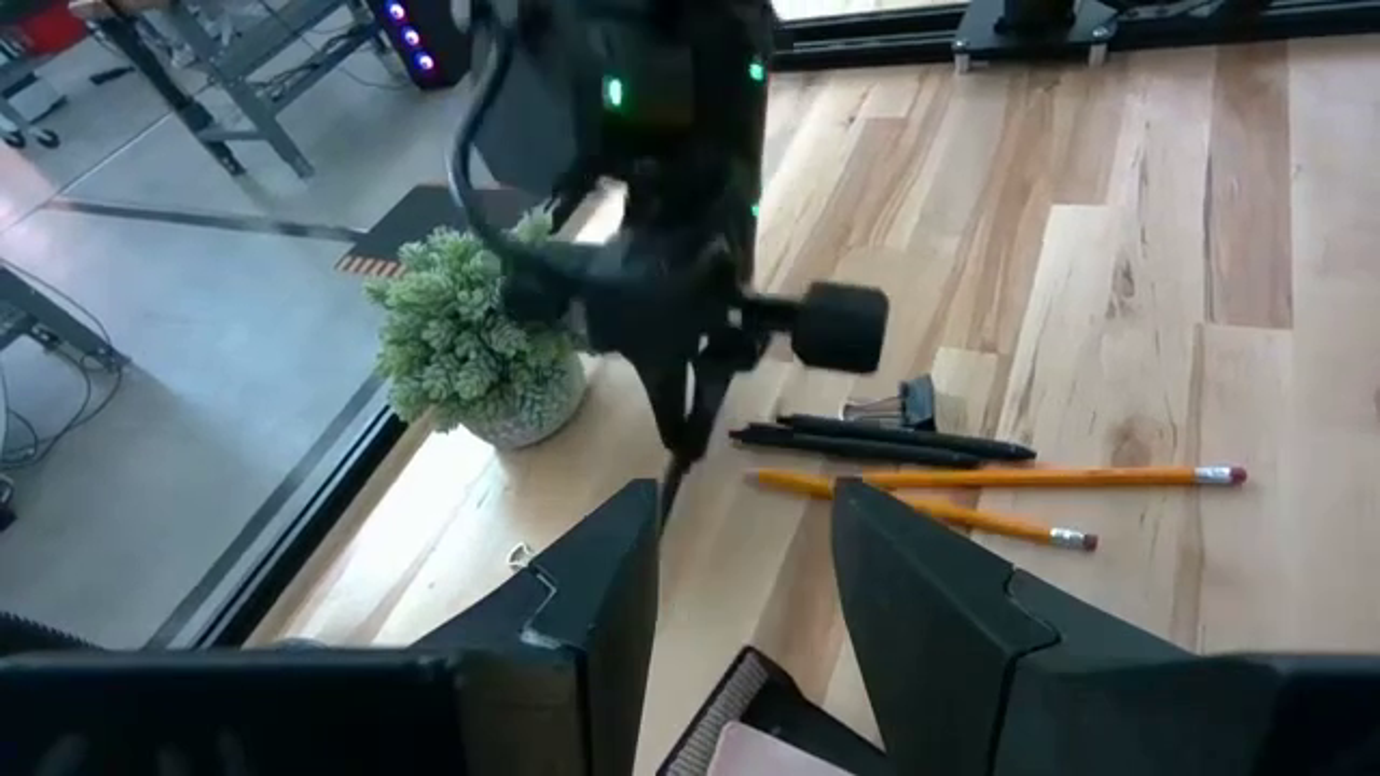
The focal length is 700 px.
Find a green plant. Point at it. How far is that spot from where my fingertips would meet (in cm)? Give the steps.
Where the fingertips would meet: pixel (759, 515), depth ≈ 11.0 cm
Green plant: pixel (471, 365), depth ≈ 39.8 cm
Forward = object depth - fingertip depth = 39.8 - 11.0 = 28.8 cm
Right of the fingertips ≈ -13.7 cm
Down from the fingertips ≈ -3.5 cm
Distance = sqrt(forward^2 + right^2 + down^2) = sqrt(28.8^2 + (-13.7)^2 + (-3.5)^2) = 32.1 cm
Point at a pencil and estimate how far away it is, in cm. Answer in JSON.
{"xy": [1014, 527], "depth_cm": 34.5}
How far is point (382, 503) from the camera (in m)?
0.490
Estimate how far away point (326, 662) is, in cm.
3.5
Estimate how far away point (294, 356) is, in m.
2.281
